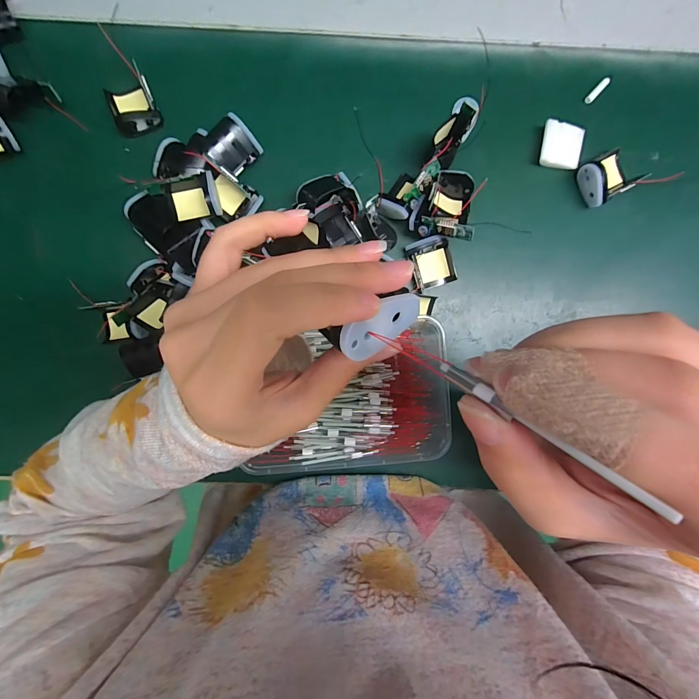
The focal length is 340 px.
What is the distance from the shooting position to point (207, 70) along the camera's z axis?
28.7 cm

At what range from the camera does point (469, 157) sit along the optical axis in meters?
0.301

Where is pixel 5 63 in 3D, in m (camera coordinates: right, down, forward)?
(-0.287, -0.238, 0.281)

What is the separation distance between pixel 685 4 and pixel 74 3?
499mm

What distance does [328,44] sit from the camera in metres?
0.288

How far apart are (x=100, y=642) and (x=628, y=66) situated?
0.561 metres

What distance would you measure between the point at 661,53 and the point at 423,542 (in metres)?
0.450

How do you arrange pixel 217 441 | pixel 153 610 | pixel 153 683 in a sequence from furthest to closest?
pixel 153 610 → pixel 153 683 → pixel 217 441

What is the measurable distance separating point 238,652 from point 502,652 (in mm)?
140

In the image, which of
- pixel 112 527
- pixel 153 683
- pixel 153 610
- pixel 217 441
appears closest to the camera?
pixel 217 441

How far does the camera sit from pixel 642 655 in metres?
0.173

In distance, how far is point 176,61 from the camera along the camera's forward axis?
0.284 metres

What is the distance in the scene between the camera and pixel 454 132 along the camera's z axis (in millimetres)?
274

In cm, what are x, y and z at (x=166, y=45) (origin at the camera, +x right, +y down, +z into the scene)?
(-15.3, -25.3, 28.1)

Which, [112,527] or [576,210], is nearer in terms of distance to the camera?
[112,527]

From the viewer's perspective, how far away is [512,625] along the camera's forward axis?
193 mm

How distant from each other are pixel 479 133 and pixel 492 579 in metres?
0.349

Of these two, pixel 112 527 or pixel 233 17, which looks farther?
pixel 233 17

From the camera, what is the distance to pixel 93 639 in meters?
0.181

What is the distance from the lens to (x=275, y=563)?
220mm

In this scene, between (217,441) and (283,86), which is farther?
(283,86)

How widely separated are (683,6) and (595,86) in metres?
0.082

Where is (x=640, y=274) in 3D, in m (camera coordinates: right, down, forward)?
(0.276, -0.071, 0.320)
